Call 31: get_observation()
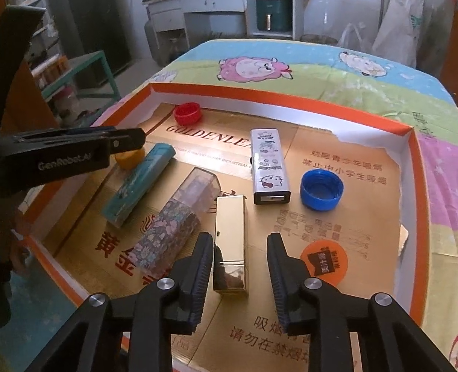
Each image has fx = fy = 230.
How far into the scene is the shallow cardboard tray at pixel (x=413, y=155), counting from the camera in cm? 14.8
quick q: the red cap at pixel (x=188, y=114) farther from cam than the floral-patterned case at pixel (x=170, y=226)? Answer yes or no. yes
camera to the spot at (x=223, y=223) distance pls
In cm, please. 14.0
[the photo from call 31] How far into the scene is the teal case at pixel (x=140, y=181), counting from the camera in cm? 17.9
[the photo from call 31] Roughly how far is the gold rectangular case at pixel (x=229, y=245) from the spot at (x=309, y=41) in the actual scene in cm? 175.3
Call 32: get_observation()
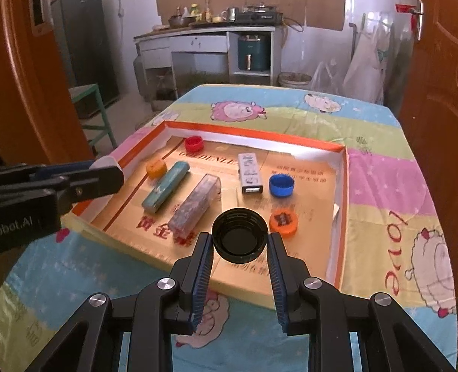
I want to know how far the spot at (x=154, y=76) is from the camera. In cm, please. 191.0
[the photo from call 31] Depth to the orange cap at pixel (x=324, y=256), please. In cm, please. 12.1
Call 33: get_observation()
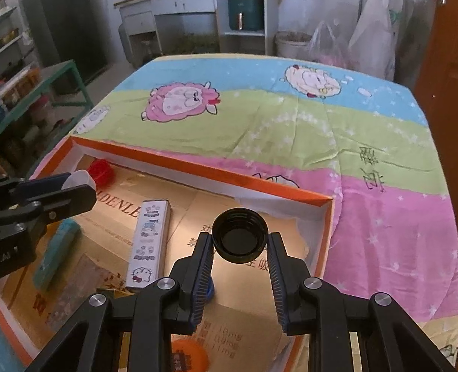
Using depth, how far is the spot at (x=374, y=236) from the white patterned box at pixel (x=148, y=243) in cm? 18.1
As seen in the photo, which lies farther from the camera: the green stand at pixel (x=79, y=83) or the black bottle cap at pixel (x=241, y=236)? green stand
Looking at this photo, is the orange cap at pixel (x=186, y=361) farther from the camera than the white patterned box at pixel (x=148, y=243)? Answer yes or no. no
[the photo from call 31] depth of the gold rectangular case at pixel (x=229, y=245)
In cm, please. 13.1
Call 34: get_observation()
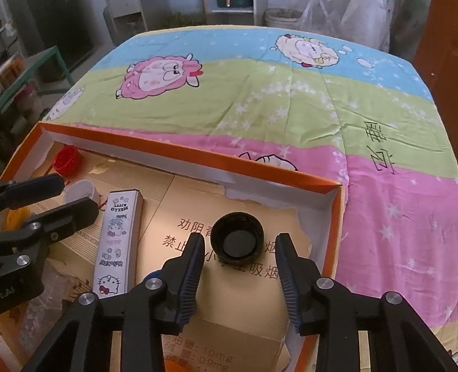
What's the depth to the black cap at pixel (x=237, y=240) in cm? 13.1
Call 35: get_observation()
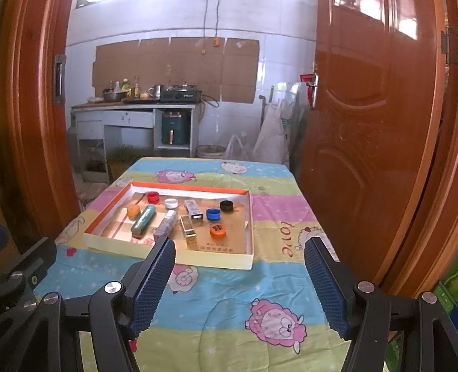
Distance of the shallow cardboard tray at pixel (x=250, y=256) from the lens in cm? 34.5
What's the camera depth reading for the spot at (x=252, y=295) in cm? 30.7
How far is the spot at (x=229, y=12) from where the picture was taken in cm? 184.9
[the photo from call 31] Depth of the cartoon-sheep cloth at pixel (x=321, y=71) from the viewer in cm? 30.1
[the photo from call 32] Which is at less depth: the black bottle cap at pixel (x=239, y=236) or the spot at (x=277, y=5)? black bottle cap at pixel (x=239, y=236)
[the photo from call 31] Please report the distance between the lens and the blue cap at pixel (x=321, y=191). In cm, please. 15.5
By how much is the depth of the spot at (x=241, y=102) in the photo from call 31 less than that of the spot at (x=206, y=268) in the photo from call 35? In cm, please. 12.6
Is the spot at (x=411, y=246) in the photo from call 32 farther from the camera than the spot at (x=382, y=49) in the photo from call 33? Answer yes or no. no
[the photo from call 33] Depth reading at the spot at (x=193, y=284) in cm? 7.8
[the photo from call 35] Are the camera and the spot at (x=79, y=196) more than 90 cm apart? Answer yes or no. yes
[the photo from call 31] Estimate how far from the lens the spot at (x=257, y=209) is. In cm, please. 16.1
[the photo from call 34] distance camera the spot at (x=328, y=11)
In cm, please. 79.8
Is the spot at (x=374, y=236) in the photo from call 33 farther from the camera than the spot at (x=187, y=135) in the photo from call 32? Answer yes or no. no
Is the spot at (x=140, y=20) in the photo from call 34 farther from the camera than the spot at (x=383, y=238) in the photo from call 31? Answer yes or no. yes
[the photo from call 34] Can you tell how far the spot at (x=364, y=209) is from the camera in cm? 14.3
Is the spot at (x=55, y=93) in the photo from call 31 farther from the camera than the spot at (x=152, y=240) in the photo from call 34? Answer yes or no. yes
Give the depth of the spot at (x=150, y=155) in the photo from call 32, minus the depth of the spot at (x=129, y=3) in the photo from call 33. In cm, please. -85.3
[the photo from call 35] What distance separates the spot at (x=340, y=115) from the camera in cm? 84.4
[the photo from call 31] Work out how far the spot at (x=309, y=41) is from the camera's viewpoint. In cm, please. 138.1
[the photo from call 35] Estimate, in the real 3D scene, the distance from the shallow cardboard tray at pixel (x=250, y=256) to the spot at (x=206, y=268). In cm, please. 7.3
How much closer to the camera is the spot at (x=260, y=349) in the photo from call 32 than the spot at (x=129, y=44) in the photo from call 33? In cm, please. 151.0
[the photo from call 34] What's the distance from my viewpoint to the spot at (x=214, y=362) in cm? 9.8
